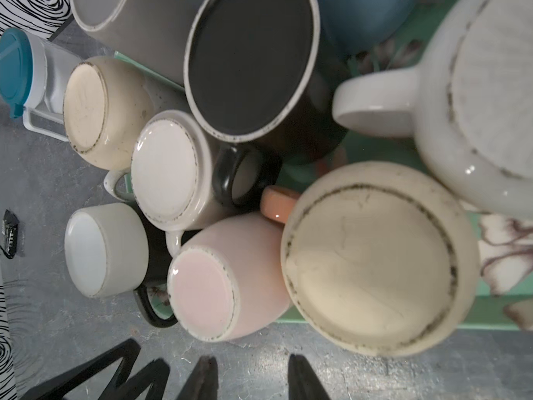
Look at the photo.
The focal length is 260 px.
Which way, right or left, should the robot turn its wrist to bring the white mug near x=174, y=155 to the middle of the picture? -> left
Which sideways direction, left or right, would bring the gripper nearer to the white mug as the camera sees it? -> left
